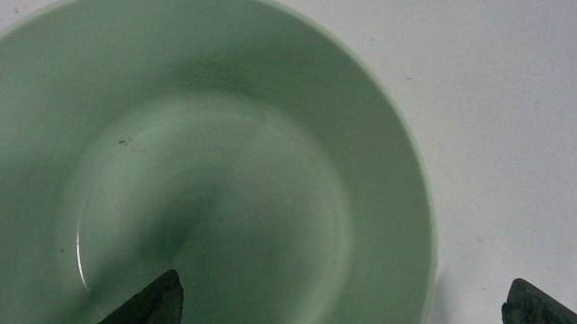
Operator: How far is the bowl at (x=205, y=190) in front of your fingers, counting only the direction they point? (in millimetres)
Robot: I'd say 37mm.
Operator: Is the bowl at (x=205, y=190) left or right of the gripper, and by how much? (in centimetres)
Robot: 4.4cm to the left or so.
